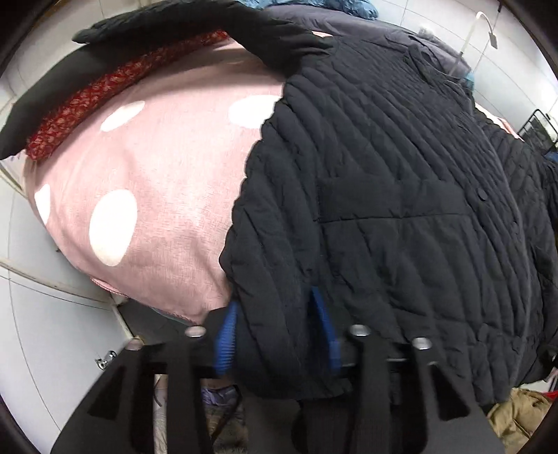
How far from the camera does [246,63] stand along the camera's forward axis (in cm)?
26.1

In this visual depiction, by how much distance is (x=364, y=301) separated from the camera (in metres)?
0.11

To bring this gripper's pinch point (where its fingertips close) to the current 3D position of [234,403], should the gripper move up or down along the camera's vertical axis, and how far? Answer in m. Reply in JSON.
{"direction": "down", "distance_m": 0.456}

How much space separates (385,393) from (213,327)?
0.07 metres

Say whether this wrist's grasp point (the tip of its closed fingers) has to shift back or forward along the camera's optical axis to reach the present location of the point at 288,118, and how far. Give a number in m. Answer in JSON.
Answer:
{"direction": "forward", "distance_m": 0.024}

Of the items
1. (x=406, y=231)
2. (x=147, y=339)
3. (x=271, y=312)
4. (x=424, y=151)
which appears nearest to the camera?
(x=271, y=312)

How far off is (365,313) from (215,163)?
0.16m

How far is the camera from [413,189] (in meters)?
0.14

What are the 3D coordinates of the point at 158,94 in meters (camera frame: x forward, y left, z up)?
(0.225, 0.172, 0.202)

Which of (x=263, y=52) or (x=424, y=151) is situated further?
(x=263, y=52)

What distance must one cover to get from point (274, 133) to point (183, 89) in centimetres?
19.5

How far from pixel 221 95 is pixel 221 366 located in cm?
27.1

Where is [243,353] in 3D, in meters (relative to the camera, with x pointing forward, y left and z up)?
(0.094, 0.017, -0.059)

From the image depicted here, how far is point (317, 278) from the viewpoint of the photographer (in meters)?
0.12

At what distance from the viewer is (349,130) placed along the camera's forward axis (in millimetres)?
157

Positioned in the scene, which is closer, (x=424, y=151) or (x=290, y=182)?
(x=290, y=182)

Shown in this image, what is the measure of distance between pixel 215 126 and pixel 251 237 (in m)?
0.15

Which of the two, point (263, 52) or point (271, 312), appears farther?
point (263, 52)

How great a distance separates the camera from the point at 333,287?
0.384ft

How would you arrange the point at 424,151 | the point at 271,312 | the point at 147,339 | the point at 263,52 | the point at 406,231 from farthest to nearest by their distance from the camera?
the point at 147,339 → the point at 263,52 → the point at 424,151 → the point at 406,231 → the point at 271,312

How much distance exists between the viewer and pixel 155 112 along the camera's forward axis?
206mm

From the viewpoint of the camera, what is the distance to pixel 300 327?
0.329 feet

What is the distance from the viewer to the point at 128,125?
19.8 centimetres

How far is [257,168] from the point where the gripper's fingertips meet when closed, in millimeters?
80

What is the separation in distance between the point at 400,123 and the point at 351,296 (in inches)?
7.08

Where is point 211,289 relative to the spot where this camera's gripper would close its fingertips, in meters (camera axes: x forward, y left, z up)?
(0.001, 0.043, -0.001)

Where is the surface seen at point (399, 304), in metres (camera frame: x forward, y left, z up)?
(0.111, -0.074, -0.042)
